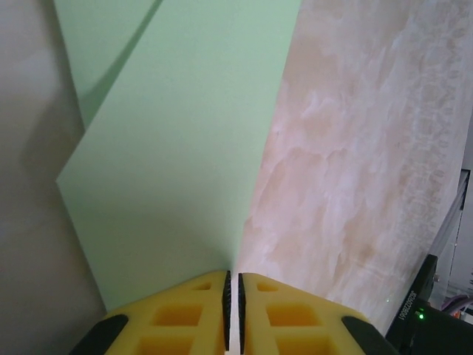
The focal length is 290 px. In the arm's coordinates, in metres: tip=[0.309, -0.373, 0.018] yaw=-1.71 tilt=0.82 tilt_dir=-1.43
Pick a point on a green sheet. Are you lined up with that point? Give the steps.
Green sheet: at (157, 181)
Where the gripper would land if it went straight down: (226, 281)
Gap right in the picture ≈ -0.025 m
Gap up in the picture ≈ 0.038 m
Picture right, in the arm's axes = (cos(yaw), sin(yaw)) = (cos(-1.71), sin(-1.71)) = (-0.139, -0.990)
Picture up, in the arm's axes = (-sin(yaw), cos(yaw)) = (0.990, -0.139)
Move = gap right × picture right + gap up × picture up = -0.025 × (-0.139, -0.990) + 0.038 × (0.990, -0.139) = (0.041, 0.019) m
Target = tip + move = (0.309, -0.373) + (0.041, 0.019) = (0.350, -0.354) m
Distance to move = √(0.041² + 0.019²) = 0.045 m
Lined up (within 0.02 m)? 0.045 ≥ 0.02, so no
